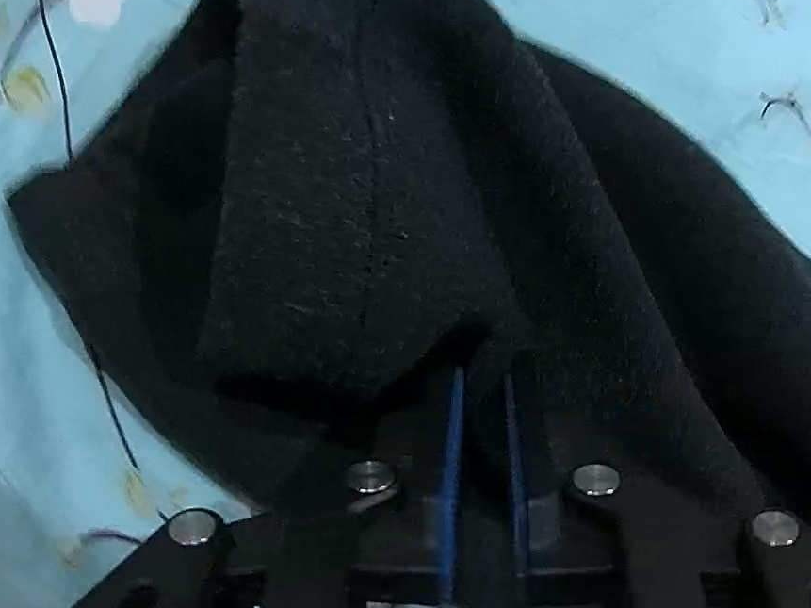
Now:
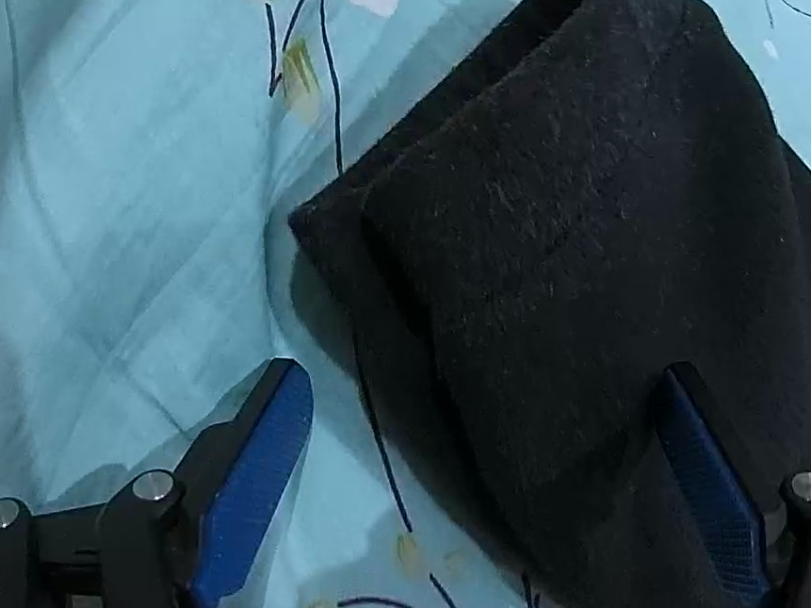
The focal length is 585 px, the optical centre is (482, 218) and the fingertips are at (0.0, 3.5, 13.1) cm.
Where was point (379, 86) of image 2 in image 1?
[105, 81]
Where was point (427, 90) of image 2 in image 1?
[142, 77]
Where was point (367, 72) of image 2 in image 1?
[93, 72]
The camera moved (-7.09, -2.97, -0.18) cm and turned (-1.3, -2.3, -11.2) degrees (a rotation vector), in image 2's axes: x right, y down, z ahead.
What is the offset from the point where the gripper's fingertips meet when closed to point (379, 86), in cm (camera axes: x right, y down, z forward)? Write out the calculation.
Same point in image 1: (105, 81)
Lens distortion: too large to triangulate
Estimated depth ≈ 14.6 cm
Right of the camera ≈ -2.7 cm
Down from the camera ≈ -3.4 cm
Offset = (right, down, depth) - fingertips = (-2.7, -3.4, 14.6) - (0.0, 3.5, 13.1) = (-2.7, -6.9, 1.5) cm
Between the fingers? no
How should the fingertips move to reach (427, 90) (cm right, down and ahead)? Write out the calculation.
Same point in image 1: (142, 77)
Lens distortion: too large to triangulate
Estimated depth ≈ 15.3 cm
Right of the camera = (x - centre x) · depth / focal length = (427 - 482) · 15.3 / 585 = -1.4 cm
Down from the camera = (y - centre y) · depth / focal length = (90 - 218) · 15.3 / 585 = -3.3 cm
Offset = (right, down, depth) - fingertips = (-1.4, -3.3, 15.3) - (0.0, 3.5, 13.1) = (-1.4, -6.8, 2.2) cm
Between the fingers? no
